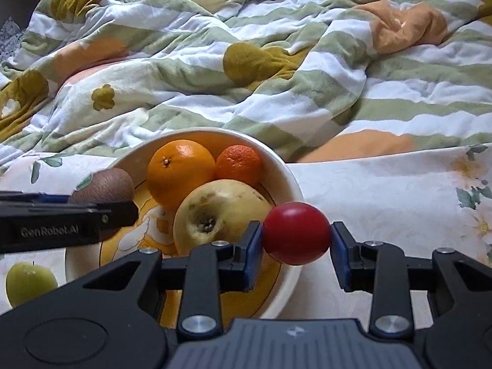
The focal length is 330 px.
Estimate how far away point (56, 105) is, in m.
0.680
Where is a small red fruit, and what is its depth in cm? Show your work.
Position in the image: (296, 233)
Edges: (296, 202), (296, 265)
Apparent span = 265 - 202 = 63 px
Real span ≈ 2.7 cm
Distance = focal length × real span / apparent span = 330 × 2.7 / 63 = 14.1 cm
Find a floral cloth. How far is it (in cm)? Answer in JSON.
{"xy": [422, 198], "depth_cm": 25.2}
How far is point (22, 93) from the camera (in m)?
0.720
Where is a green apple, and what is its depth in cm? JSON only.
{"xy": [31, 282], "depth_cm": 18.6}
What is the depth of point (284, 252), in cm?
13.1
